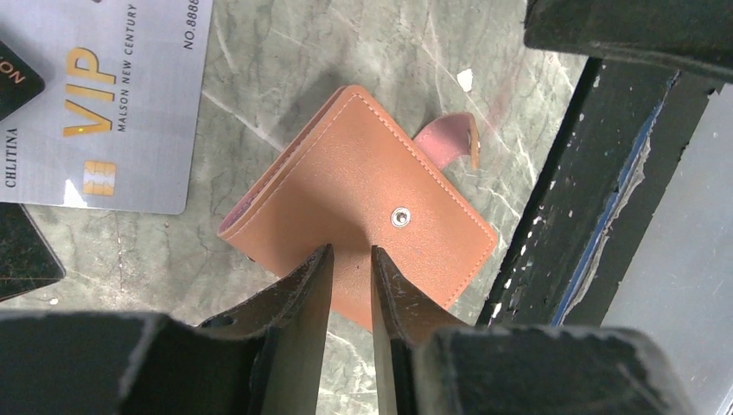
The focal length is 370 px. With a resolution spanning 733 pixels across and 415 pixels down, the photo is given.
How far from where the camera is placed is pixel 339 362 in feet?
0.627

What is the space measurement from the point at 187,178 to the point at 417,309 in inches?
3.83

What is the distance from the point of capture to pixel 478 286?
0.218 m

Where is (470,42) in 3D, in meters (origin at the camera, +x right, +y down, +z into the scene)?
(0.047, -0.075, 0.166)

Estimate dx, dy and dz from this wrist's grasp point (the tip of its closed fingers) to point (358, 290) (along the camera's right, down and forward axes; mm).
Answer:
(3, 17, 11)

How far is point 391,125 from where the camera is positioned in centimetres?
14.4

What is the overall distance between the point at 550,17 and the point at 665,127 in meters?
0.225

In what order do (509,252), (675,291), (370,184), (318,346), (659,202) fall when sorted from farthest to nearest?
1. (675,291)
2. (659,202)
3. (509,252)
4. (370,184)
5. (318,346)

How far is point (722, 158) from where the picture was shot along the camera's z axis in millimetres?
288

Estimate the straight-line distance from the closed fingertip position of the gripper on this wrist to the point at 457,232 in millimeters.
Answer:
52

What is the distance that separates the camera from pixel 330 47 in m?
0.141

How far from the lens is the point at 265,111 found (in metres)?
0.139

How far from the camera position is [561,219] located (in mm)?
230

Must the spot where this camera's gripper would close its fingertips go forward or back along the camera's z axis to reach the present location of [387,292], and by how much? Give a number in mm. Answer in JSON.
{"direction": "back", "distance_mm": 55}

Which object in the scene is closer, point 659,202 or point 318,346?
point 318,346

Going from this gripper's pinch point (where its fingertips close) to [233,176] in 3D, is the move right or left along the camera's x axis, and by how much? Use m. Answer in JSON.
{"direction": "left", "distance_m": 0.044}

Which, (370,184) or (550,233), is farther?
(550,233)

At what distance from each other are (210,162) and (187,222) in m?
0.025

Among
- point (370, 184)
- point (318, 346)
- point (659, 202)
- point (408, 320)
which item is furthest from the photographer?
point (659, 202)

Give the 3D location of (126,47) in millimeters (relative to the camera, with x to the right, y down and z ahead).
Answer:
(-74, -50, 114)

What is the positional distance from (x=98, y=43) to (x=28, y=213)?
58mm

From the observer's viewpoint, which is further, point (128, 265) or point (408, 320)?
point (128, 265)

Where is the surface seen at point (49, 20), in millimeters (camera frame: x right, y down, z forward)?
(-89, -54, 105)

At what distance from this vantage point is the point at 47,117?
11.1 centimetres

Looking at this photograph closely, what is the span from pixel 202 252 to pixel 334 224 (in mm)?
52

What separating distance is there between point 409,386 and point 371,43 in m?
0.132

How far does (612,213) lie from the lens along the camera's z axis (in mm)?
245
